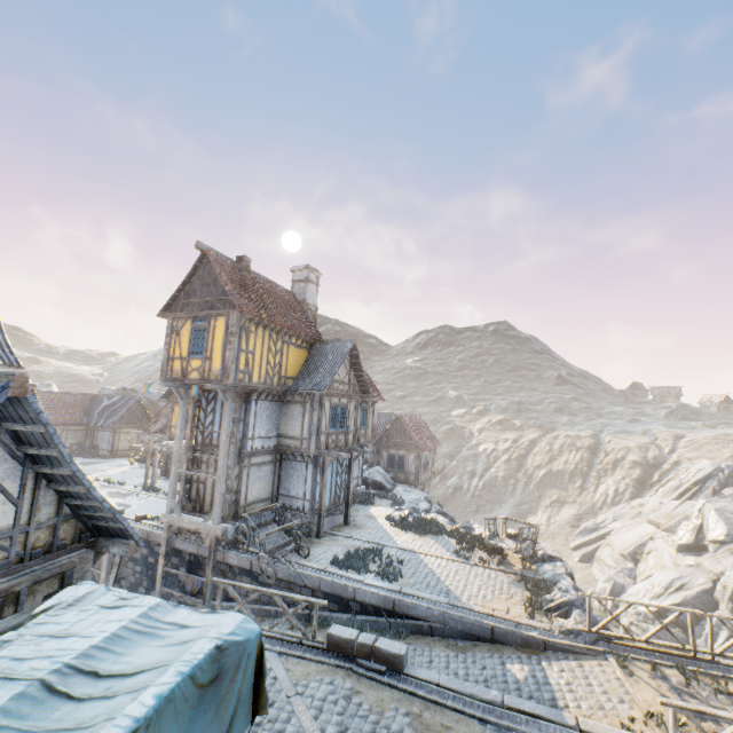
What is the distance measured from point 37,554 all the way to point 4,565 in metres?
0.46

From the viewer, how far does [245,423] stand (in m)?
16.6

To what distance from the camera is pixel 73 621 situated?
198 inches

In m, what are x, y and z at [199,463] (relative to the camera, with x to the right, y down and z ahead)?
(-7.88, 4.58, 17.33)

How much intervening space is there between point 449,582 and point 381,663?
19.0 ft

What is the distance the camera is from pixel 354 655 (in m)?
9.23

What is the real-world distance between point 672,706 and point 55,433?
11.4 meters

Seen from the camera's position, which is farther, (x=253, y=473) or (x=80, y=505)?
(x=253, y=473)

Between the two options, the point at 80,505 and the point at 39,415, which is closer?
the point at 39,415

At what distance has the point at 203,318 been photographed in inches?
627

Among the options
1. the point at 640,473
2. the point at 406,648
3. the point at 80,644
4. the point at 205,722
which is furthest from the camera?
the point at 640,473

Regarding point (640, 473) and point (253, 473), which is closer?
point (253, 473)

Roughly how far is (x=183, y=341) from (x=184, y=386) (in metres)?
2.22

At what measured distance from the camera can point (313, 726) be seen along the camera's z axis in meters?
7.24

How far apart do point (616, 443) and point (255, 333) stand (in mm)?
63518

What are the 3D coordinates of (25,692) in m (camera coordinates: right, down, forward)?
(-3.57, 3.41, 3.84)

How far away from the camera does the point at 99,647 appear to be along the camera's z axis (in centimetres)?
460

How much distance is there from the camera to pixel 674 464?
4947cm

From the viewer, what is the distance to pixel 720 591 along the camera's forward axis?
24391mm

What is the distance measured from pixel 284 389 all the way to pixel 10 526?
12758 millimetres

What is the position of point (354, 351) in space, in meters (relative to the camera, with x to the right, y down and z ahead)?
(-0.66, -0.85, 20.20)

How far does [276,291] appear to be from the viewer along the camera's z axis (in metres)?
20.0

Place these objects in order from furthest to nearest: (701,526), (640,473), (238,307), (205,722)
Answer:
(640,473)
(701,526)
(238,307)
(205,722)
